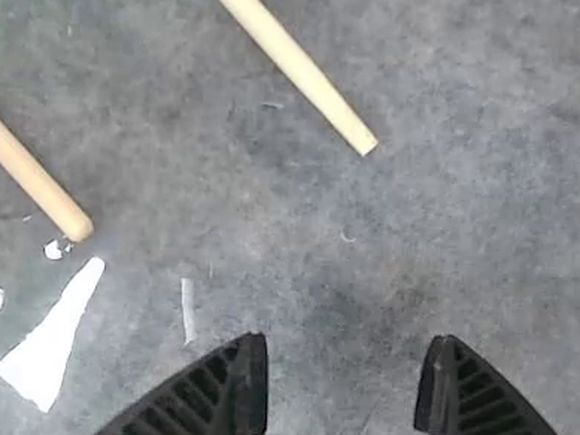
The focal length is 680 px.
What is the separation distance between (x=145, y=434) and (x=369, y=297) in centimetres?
6.3

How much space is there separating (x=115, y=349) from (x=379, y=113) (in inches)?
3.01

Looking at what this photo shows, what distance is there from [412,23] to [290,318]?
66mm

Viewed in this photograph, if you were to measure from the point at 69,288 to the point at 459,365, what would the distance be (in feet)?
0.277

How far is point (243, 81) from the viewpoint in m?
0.139

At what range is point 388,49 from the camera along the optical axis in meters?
0.136

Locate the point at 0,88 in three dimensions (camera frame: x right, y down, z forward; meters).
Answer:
(-0.060, -0.027, 0.143)

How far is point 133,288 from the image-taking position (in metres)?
0.147

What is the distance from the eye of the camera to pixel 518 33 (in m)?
0.134

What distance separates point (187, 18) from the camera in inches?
5.44

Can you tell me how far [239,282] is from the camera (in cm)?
14.5

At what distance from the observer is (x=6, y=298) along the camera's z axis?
14.9 centimetres

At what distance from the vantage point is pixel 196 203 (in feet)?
0.470

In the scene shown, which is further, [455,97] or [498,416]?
[455,97]

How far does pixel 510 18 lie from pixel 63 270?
106 millimetres

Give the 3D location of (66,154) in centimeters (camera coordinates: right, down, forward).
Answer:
(-4.7, -1.3, 14.4)

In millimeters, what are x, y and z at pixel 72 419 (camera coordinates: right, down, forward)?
(-49, 45, 152)

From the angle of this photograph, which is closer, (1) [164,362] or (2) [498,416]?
(2) [498,416]

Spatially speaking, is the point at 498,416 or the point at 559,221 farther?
the point at 559,221

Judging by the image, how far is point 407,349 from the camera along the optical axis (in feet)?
0.474

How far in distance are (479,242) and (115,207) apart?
0.077 meters
